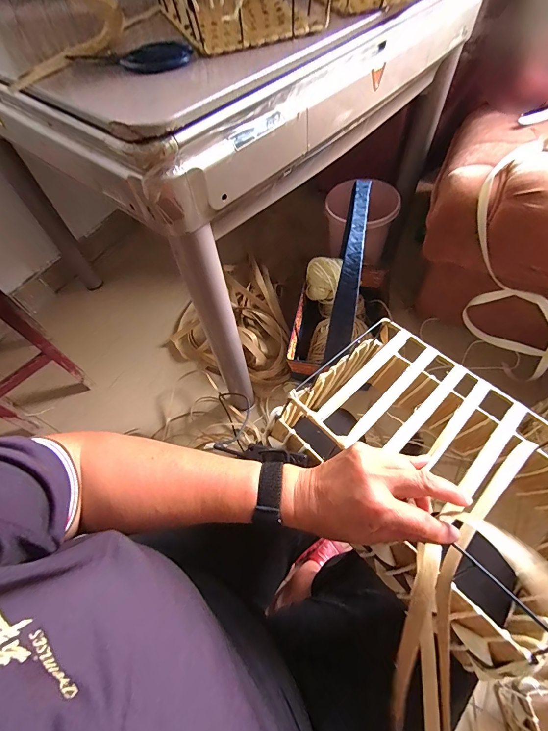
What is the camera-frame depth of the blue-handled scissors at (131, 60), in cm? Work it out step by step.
Edge pixels: (77, 58), (194, 52)
Actual span parallel to the image plane ≈ 15.4 cm
Span in the image = √((194 − 77)² + (58 − 52)²) = 117 px
Focal length ≈ 330 px
Distance = focal length × actual span / span in the image = 330 × 15.4 / 117 = 43.4 cm
